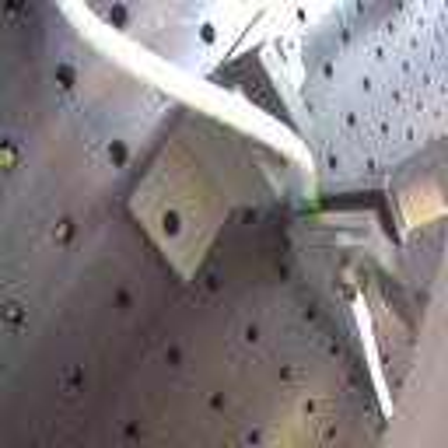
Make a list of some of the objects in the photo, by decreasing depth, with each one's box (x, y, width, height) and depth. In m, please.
1. white cable: [350, 294, 46, 126], 0.163 m
2. metal angle bracket: [126, 116, 161, 164], 0.128 m
3. metal angle bracket: [287, 210, 137, 122], 0.127 m
4. metal angle bracket: [217, 35, 98, 105], 0.112 m
5. white cable: [52, 0, 266, 200], 0.082 m

